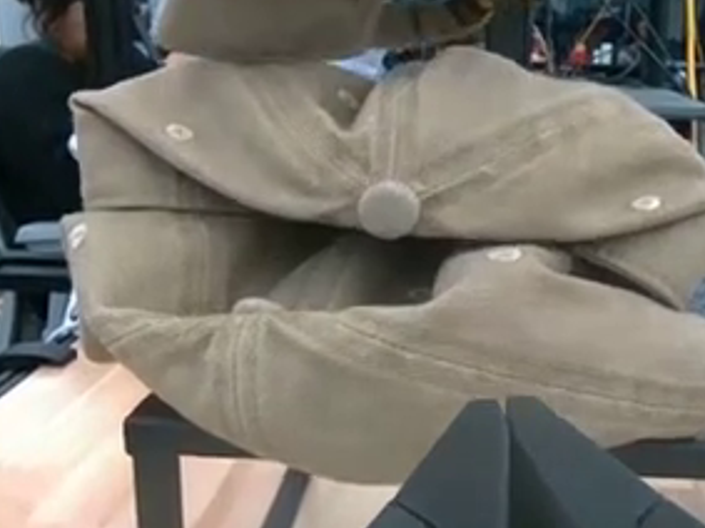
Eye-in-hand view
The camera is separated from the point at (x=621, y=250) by 0.226 metres.
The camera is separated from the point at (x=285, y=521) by 0.429 metres.
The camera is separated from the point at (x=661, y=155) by 0.232 metres.
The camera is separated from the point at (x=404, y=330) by 0.199 metres.
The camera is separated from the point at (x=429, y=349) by 0.197 metres.
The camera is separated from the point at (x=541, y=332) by 0.199 metres.
